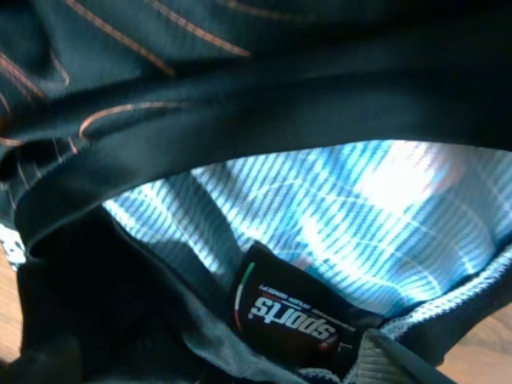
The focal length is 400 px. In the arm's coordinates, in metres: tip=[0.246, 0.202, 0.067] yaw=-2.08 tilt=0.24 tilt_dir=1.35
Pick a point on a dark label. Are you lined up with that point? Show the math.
Dark label: pixel (298, 322)
Where the gripper would land: (244, 271)
Gap right in the picture ≈ 0.018 m
Gap up in the picture ≈ -0.021 m
Picture right, in the arm's axes = (cos(yaw), sin(yaw)) = (cos(-2.08), sin(-2.08)) = (-0.487, -0.873)
Picture up, in the arm's axes = (-sin(yaw), cos(yaw)) = (0.873, -0.487)
Move = gap right × picture right + gap up × picture up = 0.018 × (-0.487, -0.873) + (-0.021) × (0.873, -0.487) = (-0.027, -0.005) m
New position = tip + move = (0.246, 0.202) + (-0.027, -0.005) = (0.219, 0.197) m
Distance to move = √((-0.027)² + (-0.005)²) = 0.027 m
Lined up (within 0.02 m)? 0.027 ≥ 0.02, so no
